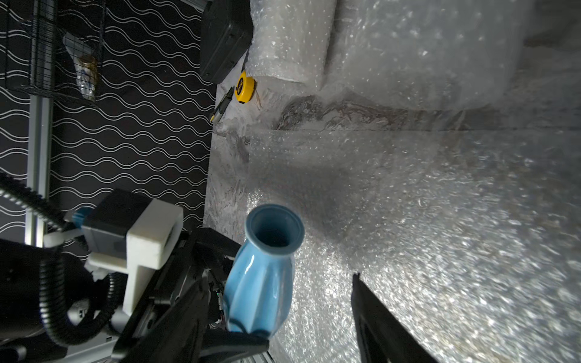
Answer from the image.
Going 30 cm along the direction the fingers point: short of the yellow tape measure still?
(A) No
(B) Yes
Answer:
(B) Yes
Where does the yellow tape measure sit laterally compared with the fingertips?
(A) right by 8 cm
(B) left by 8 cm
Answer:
(B) left by 8 cm
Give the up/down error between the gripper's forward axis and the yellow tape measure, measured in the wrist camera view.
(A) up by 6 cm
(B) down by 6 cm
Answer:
(A) up by 6 cm
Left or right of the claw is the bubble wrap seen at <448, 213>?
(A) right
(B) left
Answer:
(A) right
